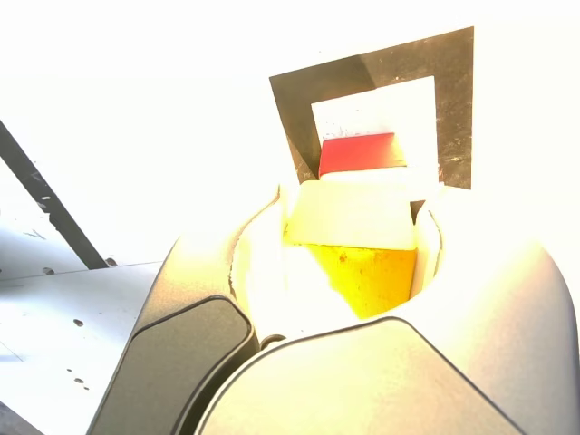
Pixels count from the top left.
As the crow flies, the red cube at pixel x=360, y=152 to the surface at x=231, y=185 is 3.4 in.
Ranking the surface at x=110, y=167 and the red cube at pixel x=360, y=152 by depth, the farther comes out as the surface at x=110, y=167.
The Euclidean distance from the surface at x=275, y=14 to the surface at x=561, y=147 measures 6.3 in.
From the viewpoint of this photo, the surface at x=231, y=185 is 8.7 in away.
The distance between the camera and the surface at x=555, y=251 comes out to 8.6 in.
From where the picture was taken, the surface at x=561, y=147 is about 7.1 in away.
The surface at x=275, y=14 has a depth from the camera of 6.5 in.
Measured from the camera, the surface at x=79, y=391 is 16.6 in away.
